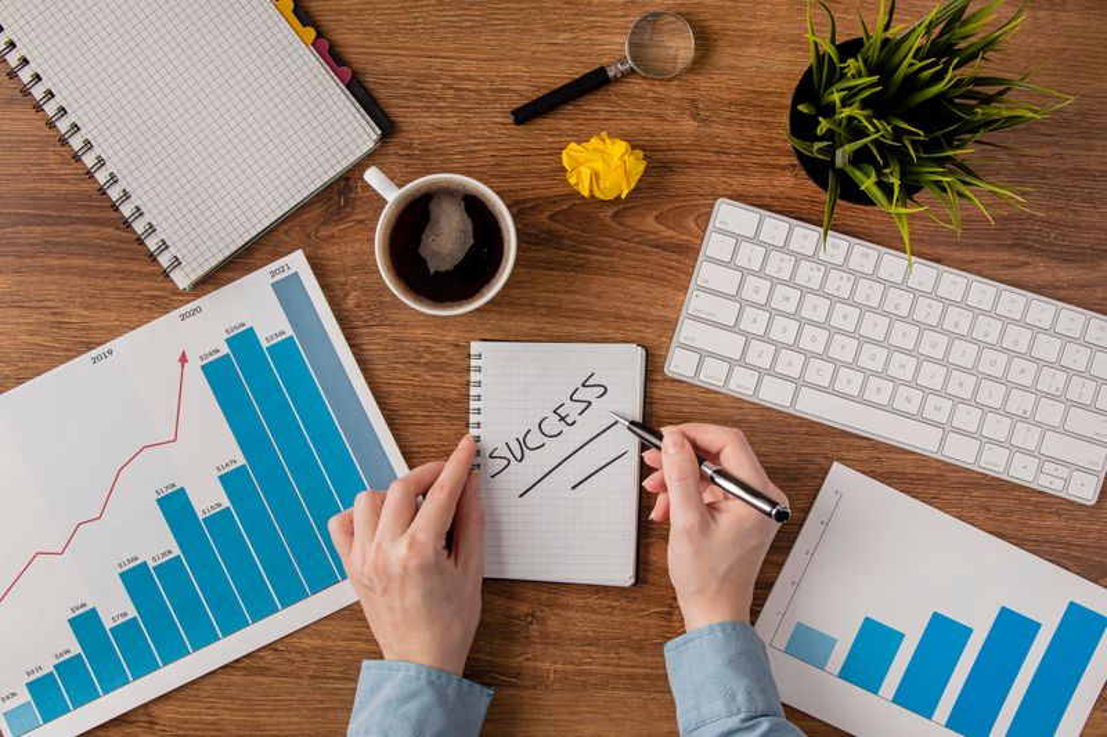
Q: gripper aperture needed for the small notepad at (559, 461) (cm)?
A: roughly 10.2 centimeters
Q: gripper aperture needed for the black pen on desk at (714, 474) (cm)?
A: roughly 0.9 centimeters
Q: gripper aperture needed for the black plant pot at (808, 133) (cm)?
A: roughly 8.3 centimeters
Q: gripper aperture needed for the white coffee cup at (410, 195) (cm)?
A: roughly 8.4 centimeters
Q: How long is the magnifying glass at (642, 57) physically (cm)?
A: roughly 12.7 centimeters
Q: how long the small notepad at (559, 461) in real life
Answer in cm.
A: roughly 15.1 centimeters
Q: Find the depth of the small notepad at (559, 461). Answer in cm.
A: roughly 63.7 centimeters
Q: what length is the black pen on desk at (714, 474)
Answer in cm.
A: roughly 11.9 centimeters
